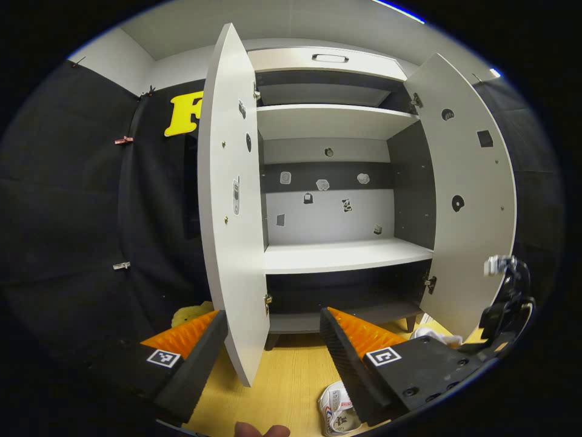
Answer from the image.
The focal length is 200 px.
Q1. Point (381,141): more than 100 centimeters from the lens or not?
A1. no

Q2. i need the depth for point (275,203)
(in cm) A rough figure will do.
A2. 70

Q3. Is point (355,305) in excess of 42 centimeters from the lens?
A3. yes

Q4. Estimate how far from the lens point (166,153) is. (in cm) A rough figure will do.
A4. 75

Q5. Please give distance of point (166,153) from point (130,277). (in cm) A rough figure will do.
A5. 74

